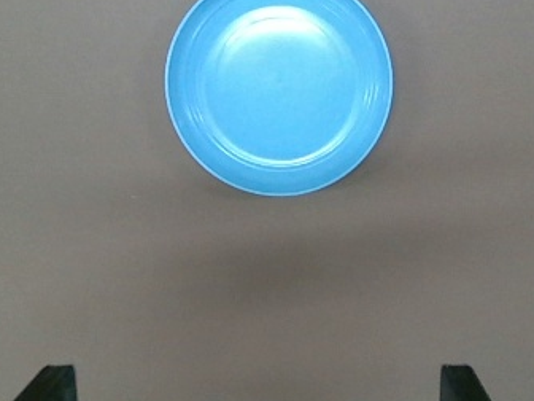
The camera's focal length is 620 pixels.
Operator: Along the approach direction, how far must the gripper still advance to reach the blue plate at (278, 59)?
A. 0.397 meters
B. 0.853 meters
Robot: A. 0.397 meters
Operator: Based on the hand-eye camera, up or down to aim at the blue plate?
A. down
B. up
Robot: B. up
